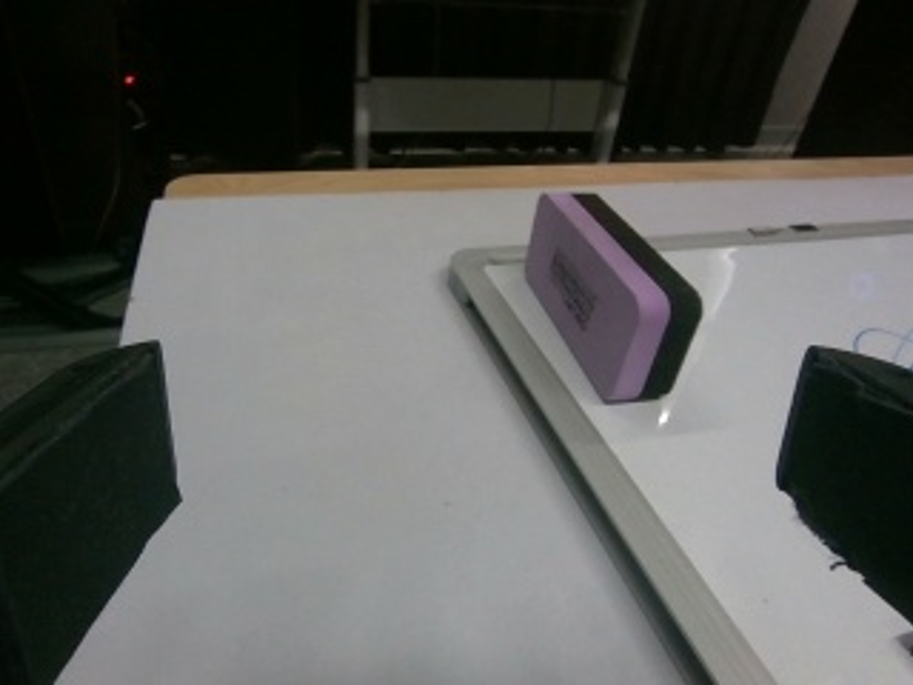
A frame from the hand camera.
the depth move for the whiteboard near (897, 292) to reach the eraser near (620, 301), relative to the camera, is closer
Left/right direction to push the eraser near (620, 301) to the whiteboard near (897, 292): right.
